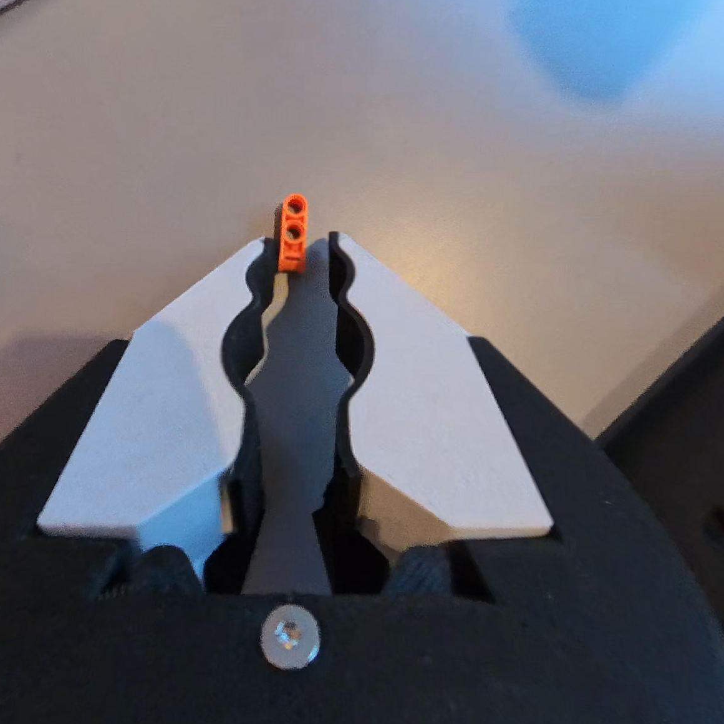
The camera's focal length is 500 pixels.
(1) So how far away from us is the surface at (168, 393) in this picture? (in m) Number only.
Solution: 0.082
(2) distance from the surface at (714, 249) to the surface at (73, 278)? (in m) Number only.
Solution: 0.212
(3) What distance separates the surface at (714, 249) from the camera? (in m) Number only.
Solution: 0.185
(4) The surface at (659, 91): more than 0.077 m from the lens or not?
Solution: Yes.
